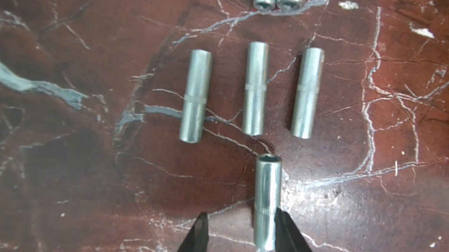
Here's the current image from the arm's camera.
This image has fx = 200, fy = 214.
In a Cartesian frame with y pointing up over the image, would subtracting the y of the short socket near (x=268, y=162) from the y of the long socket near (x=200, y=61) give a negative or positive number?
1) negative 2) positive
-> 2
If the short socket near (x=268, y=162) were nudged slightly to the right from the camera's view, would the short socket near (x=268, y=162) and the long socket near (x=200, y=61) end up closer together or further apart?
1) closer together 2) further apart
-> 2
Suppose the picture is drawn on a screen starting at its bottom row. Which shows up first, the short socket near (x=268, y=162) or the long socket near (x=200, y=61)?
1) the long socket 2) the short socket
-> 2
